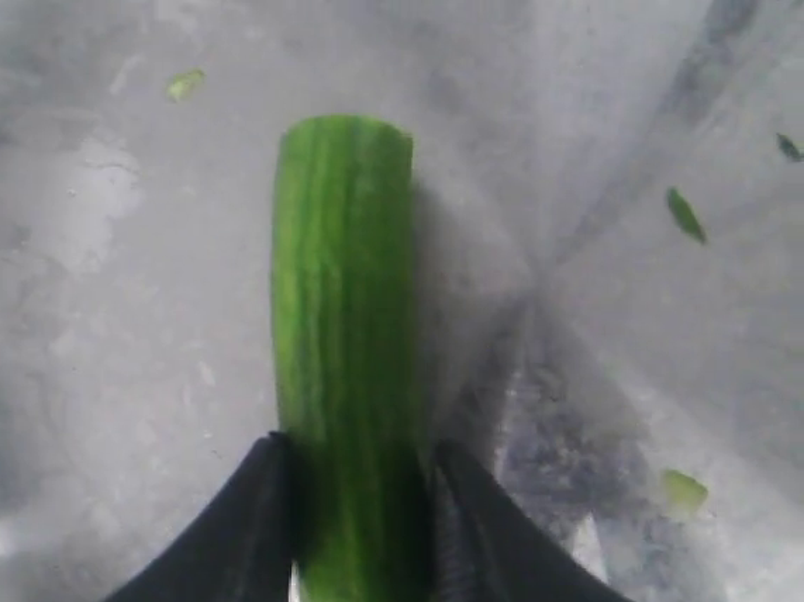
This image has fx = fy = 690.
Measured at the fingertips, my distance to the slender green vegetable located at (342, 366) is 2.5 cm.
